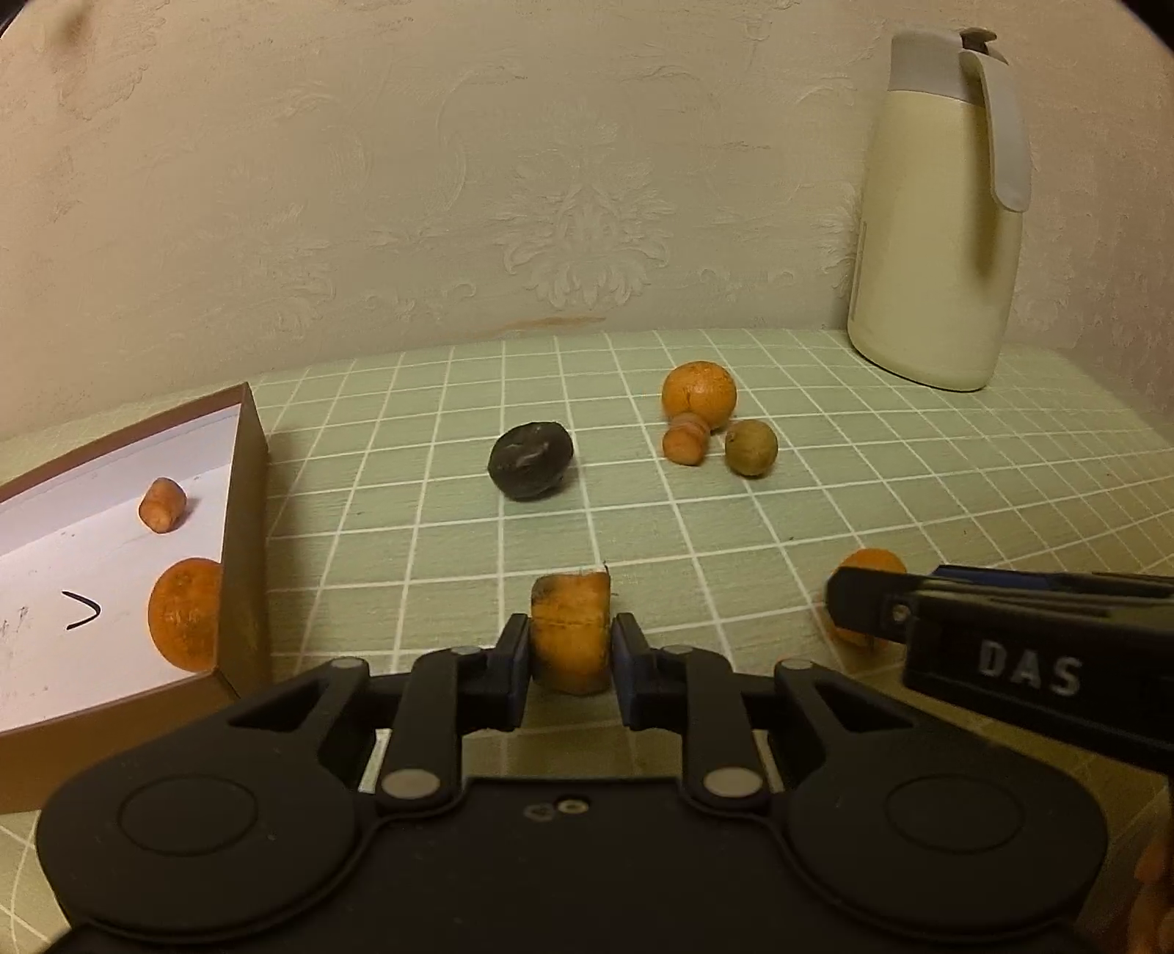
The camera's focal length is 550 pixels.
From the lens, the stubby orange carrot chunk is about 13.7 centimeters away.
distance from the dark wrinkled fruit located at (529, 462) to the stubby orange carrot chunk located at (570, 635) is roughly 10.5 centimeters
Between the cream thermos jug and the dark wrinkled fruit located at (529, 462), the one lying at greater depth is the cream thermos jug.
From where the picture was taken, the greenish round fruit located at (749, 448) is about 23.6 centimeters away.
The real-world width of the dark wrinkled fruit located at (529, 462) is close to 3.9 centimeters.
